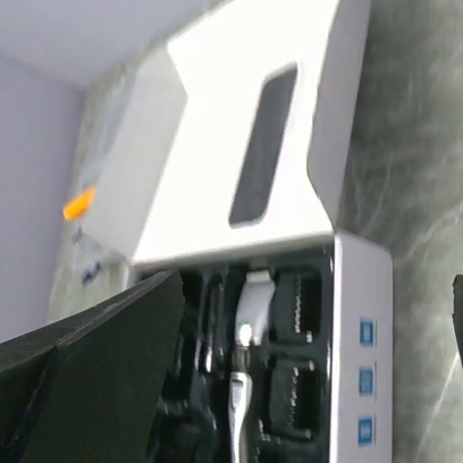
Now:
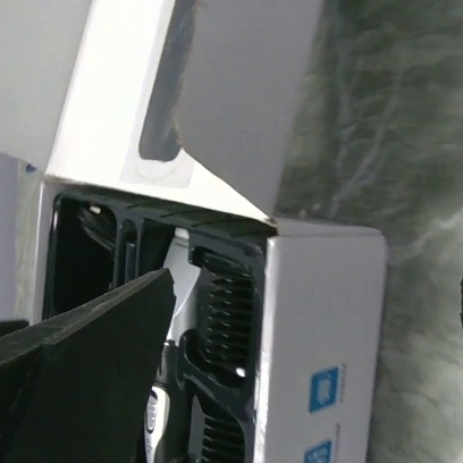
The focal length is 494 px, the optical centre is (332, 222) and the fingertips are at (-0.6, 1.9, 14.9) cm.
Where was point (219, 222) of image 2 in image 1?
[295, 247]
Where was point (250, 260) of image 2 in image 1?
[318, 261]
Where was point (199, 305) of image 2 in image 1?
[277, 308]
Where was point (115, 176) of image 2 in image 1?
[204, 244]
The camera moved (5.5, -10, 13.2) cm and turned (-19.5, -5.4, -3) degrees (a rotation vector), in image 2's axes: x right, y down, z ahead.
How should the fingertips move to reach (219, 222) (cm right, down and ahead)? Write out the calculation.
Same point in image 1: (295, 247)
Lens distortion: small
With the camera's turn undone = (295, 247) rotated by (19.5, 5.4, 3) degrees = (345, 74)
Disparity in y = 74 - 222 = -148 px
Pixels from centre = 74 - 222 = -148 px
Depth = (focal length × move down - pixels from centre × move ahead) / disparity = (494 × (-10) - (-148) × 13.2) / (-148) = (-4940 - (-1953.6)) / (-148) = -2986.4 / (-148) = 20.2 cm
Right of the camera = (x - centre x) × depth / focal length = (219 - 332) × 20.2 / 494 = -4.6 cm
Down from the camera = (y - centre y) × depth / focal length = (222 - 222) × 20.2 / 494 = 0.0 cm
Offset = (right, down, depth) - fingertips = (-4.6, 0.0, 20.2) - (-0.6, 1.9, 14.9) = (-4.0, -1.9, 5.3) cm
Between the fingers? no
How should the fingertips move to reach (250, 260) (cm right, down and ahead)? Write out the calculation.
Same point in image 1: (318, 261)
Lens distortion: small
With the camera's turn undone = (318, 261) rotated by (19.5, 5.4, 3) degrees = (368, 90)
Disparity in y = 90 - 260 = -170 px
Pixels from centre = 90 - 222 = -132 px
Depth = (focal length × move down - pixels from centre × move ahead) / disparity = (494 × (-10) - (-132) × 13.2) / (-170) = (-4940 - (-1742.4)) / (-170) = -3197.6 / (-170) = 18.8 cm
Right of the camera = (x - centre x) × depth / focal length = (250 - 332) × 18.8 / 494 = -3.1 cm
Down from the camera = (y - centre y) × depth / focal length = (260 - 222) × 18.8 / 494 = 1.4 cm
Offset = (right, down, depth) - fingertips = (-3.1, 1.4, 18.8) - (-0.6, 1.9, 14.9) = (-2.5, -0.5, 3.9) cm
Between the fingers? no
